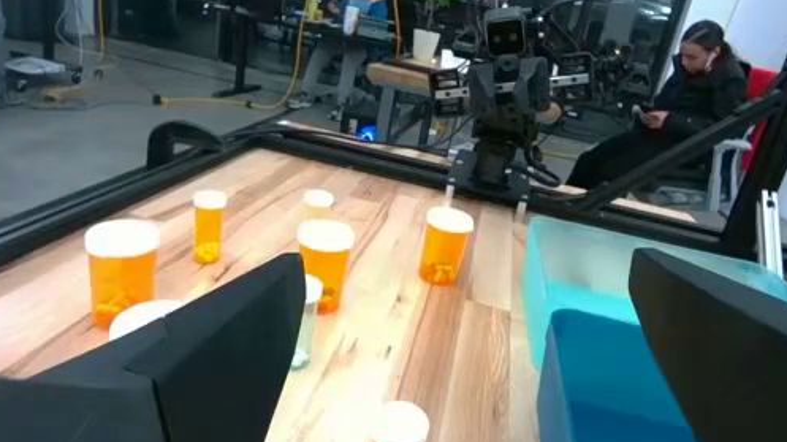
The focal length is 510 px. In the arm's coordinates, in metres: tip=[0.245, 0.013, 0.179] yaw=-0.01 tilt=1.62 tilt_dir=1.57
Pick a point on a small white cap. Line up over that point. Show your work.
Small white cap: at (404, 425)
Going straight down, the gripper lands: below the image
Gap right in the image ≈ 0.009 m
Gap up in the image ≈ 0.098 m
Image right, in the arm's axes = (cos(yaw), sin(yaw)) = (cos(-0.01), sin(-0.01)) = (1.000, -0.010)
Image up, in the arm's axes = (-sin(yaw), cos(yaw)) = (0.010, 1.000)
Move = gap right × image right + gap up × image up = 0.009 × (1.000, -0.010) + 0.098 × (0.010, 1.000) = (0.010, 0.098) m
Goal = tip + move = (0.245, 0.013) + (0.010, 0.098) = (0.255, 0.111) m
Distance to move = √(0.010² + 0.098²) = 0.099 m
Lined up to begin with (within 0.02 m)? 0.099 ≥ 0.02, so no
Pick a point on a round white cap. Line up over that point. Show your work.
Round white cap: at (119, 240)
Going straight down, the gripper lands: below the image
Gap right in the image ≈ -0.188 m
Gap up in the image ≈ 0.213 m
Image right, in the arm's axes = (cos(yaw), sin(yaw)) = (cos(-0.01), sin(-0.01)) = (1.000, -0.010)
Image up, in the arm's axes = (-sin(yaw), cos(yaw)) = (0.010, 1.000)
Move = gap right × image right + gap up × image up = -0.188 × (1.000, -0.010) + 0.213 × (0.010, 1.000) = (-0.186, 0.215) m
Goal = tip + move = (0.245, 0.013) + (-0.186, 0.215) = (0.059, 0.228) m
Distance to move = √((-0.186)² + 0.215²) = 0.284 m
Lined up to begin with (within 0.02 m)? 0.284 ≥ 0.02, so no
